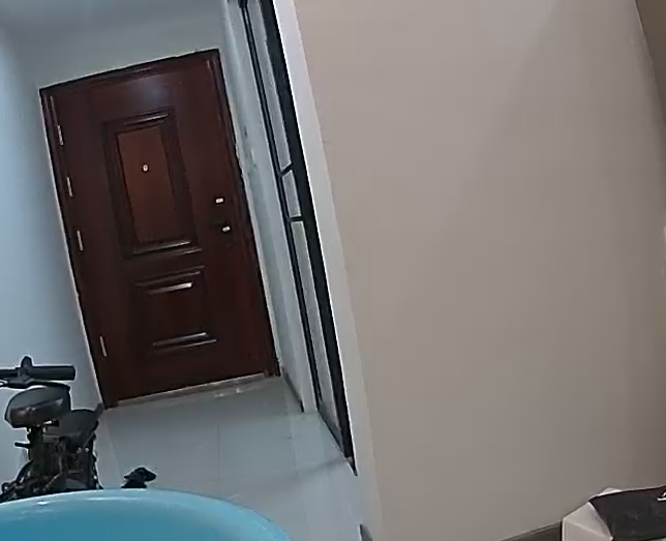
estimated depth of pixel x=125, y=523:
0.31 meters
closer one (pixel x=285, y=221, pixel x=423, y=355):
pixel x=423, y=355
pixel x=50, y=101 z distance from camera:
3.67 meters
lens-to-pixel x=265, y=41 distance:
2.58 meters
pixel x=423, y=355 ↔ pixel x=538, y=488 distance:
0.50 meters
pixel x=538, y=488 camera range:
1.54 meters
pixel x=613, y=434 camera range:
1.56 meters
